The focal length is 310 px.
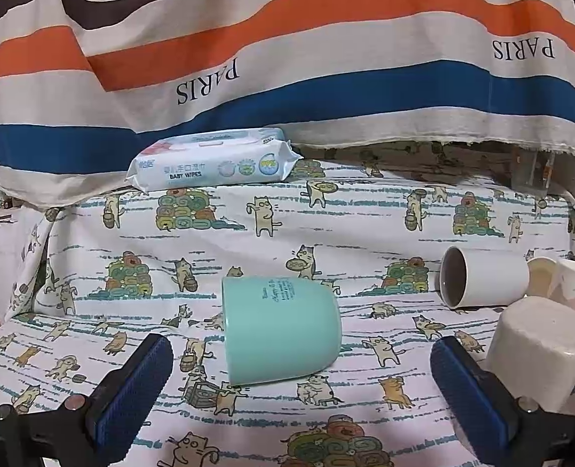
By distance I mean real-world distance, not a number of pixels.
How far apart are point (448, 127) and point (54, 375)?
53.4cm

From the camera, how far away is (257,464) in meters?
0.158

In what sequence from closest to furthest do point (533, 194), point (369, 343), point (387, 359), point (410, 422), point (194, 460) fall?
point (194, 460), point (410, 422), point (387, 359), point (369, 343), point (533, 194)

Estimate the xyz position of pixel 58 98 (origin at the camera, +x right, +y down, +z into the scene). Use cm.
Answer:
(-30.2, -18.1, 29.1)

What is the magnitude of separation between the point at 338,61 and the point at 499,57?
0.281m

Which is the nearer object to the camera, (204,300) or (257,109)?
(204,300)

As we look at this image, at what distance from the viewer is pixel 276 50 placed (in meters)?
0.378

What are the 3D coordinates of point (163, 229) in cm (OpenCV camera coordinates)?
(-15.5, -0.6, 36.3)

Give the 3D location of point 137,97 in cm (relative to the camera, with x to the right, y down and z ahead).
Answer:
(-22.3, -20.2, 38.3)

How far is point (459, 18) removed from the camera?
0.959ft

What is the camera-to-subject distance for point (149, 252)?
374 mm

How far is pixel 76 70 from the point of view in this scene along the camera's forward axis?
11.46 inches

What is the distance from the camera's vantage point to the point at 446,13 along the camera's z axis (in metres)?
0.293

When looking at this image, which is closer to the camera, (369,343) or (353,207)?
(369,343)

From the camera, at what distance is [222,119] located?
0.437 m

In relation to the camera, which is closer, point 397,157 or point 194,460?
point 194,460

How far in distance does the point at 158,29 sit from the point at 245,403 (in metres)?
0.460

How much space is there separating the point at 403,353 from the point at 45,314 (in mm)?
479

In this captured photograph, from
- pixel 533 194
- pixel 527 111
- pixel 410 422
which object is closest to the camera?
pixel 410 422

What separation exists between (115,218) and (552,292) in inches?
21.14

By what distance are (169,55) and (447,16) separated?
388 mm

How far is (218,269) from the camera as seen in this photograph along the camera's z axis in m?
0.388

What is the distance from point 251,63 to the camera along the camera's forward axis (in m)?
0.391
